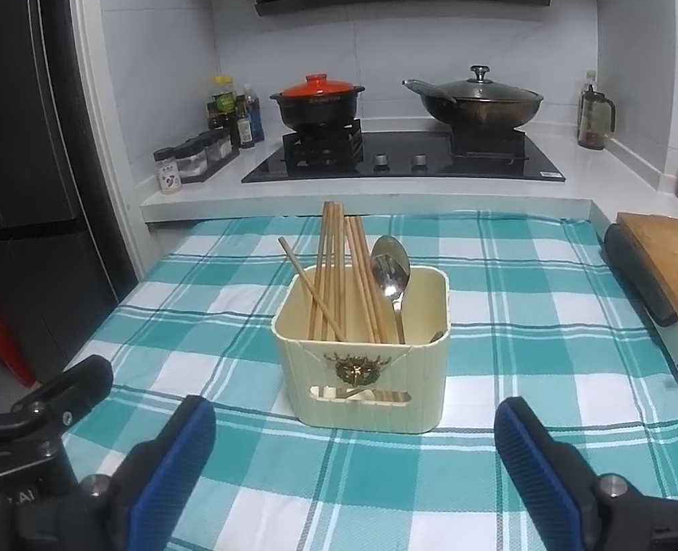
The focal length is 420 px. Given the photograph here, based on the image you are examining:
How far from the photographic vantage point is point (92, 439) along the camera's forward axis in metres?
0.411

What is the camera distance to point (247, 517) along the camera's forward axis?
32.9 centimetres

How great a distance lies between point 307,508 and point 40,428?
0.967 ft

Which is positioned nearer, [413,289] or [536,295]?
[413,289]

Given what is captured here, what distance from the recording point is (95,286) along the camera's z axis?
1.035 meters

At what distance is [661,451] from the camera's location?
12.06 inches

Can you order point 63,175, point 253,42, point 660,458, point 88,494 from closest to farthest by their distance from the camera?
point 88,494
point 660,458
point 63,175
point 253,42

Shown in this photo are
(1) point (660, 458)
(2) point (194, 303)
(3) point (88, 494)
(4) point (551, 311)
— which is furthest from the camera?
(2) point (194, 303)

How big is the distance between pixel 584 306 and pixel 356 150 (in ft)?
2.395

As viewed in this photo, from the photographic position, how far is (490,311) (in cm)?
54.3

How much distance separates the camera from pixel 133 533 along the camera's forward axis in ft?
0.220

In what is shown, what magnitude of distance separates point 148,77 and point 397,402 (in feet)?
3.228

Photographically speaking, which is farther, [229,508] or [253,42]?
[253,42]

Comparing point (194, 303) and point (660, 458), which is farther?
point (194, 303)

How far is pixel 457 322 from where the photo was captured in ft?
1.758

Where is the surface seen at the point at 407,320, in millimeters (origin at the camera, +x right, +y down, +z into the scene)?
(75, 50, 451)

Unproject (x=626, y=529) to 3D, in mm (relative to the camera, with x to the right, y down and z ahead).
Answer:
(59, 52, 58)

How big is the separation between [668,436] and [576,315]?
8.94 inches

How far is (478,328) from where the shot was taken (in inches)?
20.44

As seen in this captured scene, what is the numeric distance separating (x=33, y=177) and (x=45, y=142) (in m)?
0.135

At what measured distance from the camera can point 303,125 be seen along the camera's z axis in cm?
101.6

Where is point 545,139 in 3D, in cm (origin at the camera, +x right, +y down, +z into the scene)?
(62.4, -41.7, 110.4)

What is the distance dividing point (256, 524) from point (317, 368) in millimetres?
158
